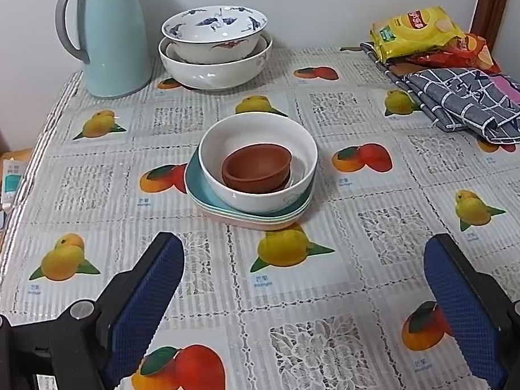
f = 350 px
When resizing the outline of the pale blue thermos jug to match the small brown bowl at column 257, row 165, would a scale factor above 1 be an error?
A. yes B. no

A. yes

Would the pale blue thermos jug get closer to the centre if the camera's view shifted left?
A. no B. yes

B. yes

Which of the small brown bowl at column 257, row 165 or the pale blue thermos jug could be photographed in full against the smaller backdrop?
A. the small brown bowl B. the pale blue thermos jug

A. the small brown bowl

